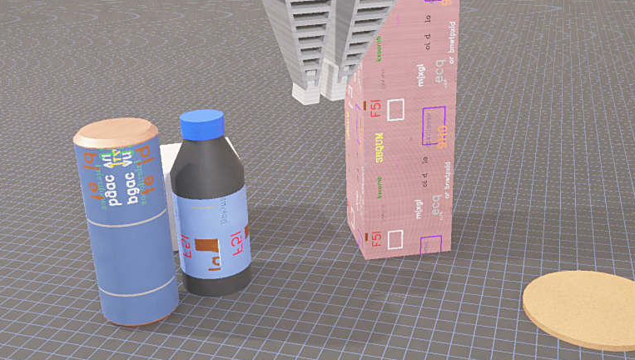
how far is it the can at (127, 220) to the coaster at (593, 310)
[A] 3 inches
[B] 6 inches
[C] 26 inches
[D] 12 inches
Answer: [D]
I'd like to know which is nearer the camera: the spot at (363, 232) or the coaster at (593, 310).
[A] the coaster at (593, 310)
[B] the spot at (363, 232)
Answer: [A]
Next, the distance between the bottle at (210, 208) and the spot at (30, 105).
[A] 7 inches
[B] 26 inches
[C] 4 inches
[D] 14 inches
Answer: [B]
